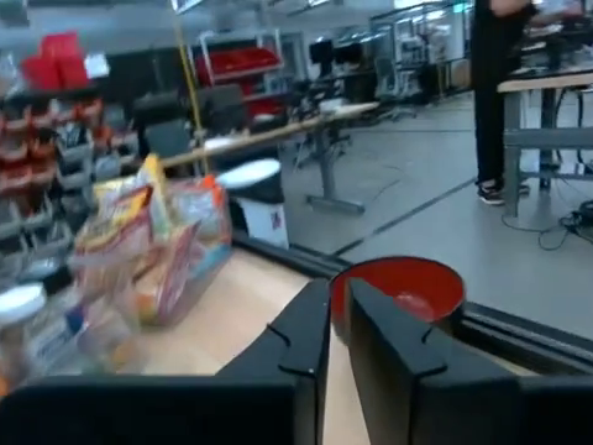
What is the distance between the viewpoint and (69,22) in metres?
3.52

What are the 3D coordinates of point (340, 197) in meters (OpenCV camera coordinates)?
(0.400, -0.230, 3.646)

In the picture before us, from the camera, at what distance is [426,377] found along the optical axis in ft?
0.19

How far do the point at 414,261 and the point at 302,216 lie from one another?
298.9 centimetres

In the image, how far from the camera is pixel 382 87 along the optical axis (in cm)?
480.1

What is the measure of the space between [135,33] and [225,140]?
200.8cm

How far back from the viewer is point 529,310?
1.72 meters

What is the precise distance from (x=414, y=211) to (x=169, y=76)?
2.29m

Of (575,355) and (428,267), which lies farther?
(428,267)

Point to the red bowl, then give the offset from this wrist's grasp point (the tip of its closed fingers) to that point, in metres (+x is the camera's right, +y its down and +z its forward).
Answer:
(399,287), offset (0.087, 0.042, 0.268)

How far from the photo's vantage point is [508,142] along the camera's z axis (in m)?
2.36

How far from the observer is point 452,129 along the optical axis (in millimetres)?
5179

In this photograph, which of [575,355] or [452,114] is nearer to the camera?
[575,355]

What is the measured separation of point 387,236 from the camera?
2.69 meters

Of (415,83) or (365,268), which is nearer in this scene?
(365,268)

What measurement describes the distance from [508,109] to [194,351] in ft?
8.20

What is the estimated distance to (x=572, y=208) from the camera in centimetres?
258.7

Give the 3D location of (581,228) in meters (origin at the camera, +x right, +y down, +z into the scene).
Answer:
(1.672, 0.033, 2.320)
